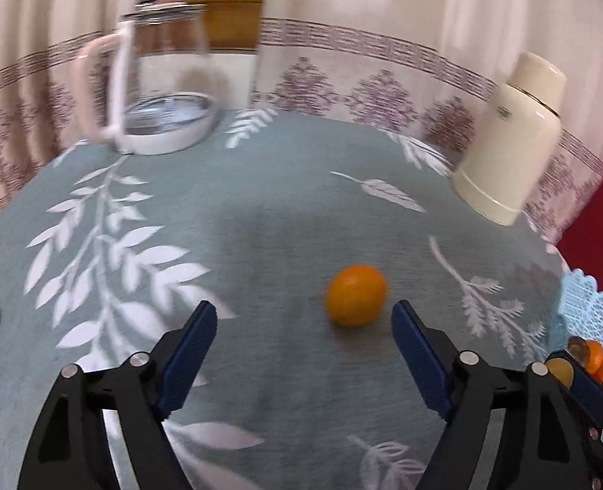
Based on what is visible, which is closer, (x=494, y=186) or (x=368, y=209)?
(x=368, y=209)

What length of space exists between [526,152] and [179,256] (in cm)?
40.3

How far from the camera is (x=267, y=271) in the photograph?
19.2 cm

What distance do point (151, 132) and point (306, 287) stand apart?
261mm

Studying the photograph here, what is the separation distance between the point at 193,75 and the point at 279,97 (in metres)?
0.178

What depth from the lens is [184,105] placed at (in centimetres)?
30.9

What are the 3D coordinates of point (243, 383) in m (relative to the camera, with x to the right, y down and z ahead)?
(-0.033, 0.078, 0.135)

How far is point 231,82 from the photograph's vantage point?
445mm

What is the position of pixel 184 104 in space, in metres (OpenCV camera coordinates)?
(-0.163, -0.193, 0.311)

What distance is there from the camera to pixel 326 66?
0.411 meters

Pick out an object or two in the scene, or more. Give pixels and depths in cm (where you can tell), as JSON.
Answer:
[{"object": "cream thermos", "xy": [511, 140], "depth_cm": 24.6}, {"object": "held fruit", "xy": [560, 371]}, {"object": "glass kettle", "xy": [160, 92]}, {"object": "orange", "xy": [356, 295], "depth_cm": 15.8}]

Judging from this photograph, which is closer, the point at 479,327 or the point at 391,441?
the point at 391,441

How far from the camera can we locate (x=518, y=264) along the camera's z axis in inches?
9.70

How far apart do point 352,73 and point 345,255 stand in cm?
38.6

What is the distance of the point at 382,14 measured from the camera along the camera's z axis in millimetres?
326

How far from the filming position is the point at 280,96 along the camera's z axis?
421mm

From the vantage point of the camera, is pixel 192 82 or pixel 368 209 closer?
pixel 368 209

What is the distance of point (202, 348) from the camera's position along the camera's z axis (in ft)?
0.308
